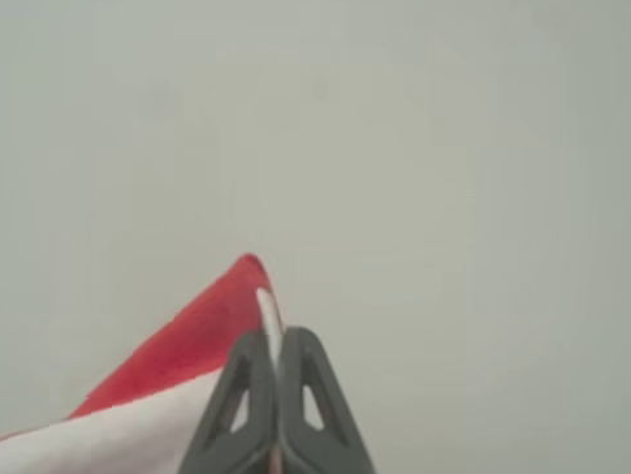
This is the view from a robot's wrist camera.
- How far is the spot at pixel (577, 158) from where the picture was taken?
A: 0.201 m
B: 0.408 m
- B: 0.408 m
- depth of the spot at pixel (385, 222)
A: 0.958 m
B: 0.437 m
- B: 0.437 m
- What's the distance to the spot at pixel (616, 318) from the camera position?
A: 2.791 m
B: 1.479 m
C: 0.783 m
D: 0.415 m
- D: 0.415 m
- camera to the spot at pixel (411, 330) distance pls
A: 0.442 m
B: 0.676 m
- A: 0.442 m
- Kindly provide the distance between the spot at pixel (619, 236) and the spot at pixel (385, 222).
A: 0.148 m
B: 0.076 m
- A: 0.148 m
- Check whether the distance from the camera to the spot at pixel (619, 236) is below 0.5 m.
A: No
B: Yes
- B: Yes
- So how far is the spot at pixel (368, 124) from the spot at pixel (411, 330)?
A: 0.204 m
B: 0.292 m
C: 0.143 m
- C: 0.143 m
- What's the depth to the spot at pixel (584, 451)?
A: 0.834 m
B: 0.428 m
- B: 0.428 m
